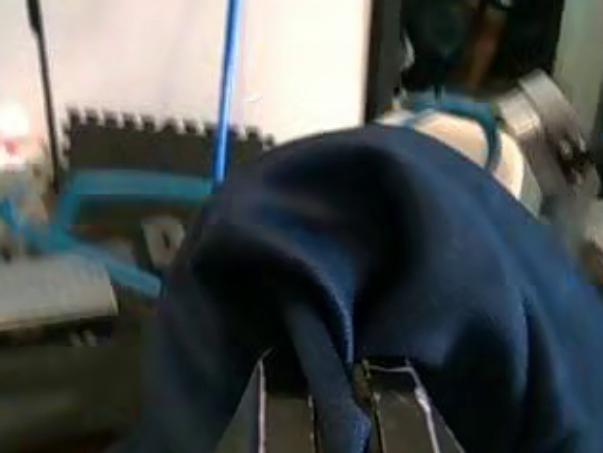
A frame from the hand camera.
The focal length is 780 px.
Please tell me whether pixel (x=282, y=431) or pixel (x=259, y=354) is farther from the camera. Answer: pixel (x=259, y=354)
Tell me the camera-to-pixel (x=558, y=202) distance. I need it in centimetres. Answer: 38.1
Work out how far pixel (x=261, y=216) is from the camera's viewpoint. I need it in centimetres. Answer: 9.7
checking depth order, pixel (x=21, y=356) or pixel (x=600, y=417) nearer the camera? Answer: pixel (x=600, y=417)
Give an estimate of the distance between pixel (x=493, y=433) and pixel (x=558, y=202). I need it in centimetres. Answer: 29.4
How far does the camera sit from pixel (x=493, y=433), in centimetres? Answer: 10.6
